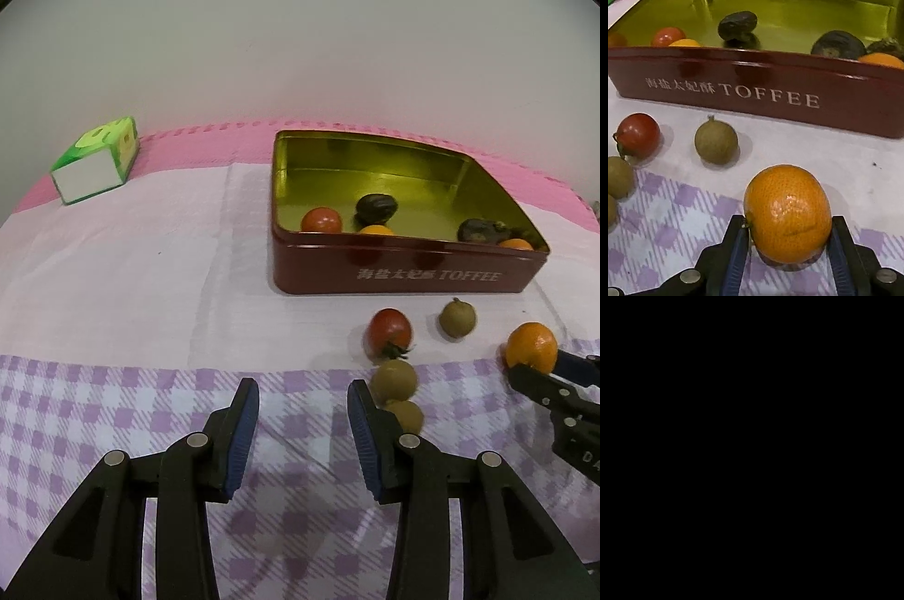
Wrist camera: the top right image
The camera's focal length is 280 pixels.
[request] Is the orange mandarin at (787, 214) more than 0.018 meters wide, edge to edge?
[reply] yep
[request] Where along the depth axis is the red TOFFEE tin at (771, 93), counting from the camera? Roughly is fine.
[reply] 0.15 meters
[request] The orange mandarin at (787, 214) or the tomato at (637, 130), farther from camera?
[reply] the tomato
